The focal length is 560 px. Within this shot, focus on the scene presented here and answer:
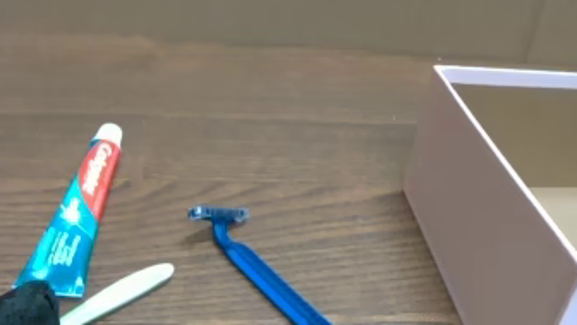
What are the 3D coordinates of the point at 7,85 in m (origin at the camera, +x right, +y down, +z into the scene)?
(-0.236, -0.066, 0.487)

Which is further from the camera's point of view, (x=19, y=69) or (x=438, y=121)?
(x=19, y=69)

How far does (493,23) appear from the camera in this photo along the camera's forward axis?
61.9cm

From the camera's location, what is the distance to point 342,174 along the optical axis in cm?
42.5

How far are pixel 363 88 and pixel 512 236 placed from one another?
0.309 metres

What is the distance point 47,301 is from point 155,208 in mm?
281

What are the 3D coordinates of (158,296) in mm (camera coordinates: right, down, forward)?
(-69, 71, 315)

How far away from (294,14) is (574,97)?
1.023 ft

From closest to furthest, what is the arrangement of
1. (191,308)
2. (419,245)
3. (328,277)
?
(191,308), (328,277), (419,245)

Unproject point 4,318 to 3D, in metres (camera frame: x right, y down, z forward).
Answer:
(-0.041, 0.022, 0.086)

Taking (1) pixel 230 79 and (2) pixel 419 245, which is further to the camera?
(1) pixel 230 79

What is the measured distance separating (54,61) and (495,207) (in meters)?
0.426

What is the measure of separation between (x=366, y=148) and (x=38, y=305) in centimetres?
37.9

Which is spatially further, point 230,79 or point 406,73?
point 406,73

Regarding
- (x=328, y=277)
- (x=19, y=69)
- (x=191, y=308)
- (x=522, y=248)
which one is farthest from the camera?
(x=19, y=69)

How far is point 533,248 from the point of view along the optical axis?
245mm

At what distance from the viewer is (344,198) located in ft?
1.316

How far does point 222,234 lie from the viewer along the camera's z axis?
1.150 feet

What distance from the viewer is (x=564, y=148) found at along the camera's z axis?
414 mm

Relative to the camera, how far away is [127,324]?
299 millimetres

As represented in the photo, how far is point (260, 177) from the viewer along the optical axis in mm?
412

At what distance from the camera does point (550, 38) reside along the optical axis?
63.7 cm

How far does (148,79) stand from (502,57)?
1.343 ft
